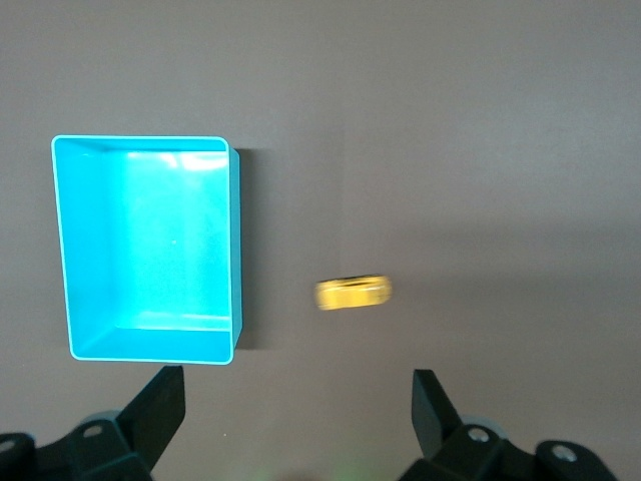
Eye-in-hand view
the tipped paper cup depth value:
not visible
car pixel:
(354, 293)
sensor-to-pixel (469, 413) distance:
66.9 cm
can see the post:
no
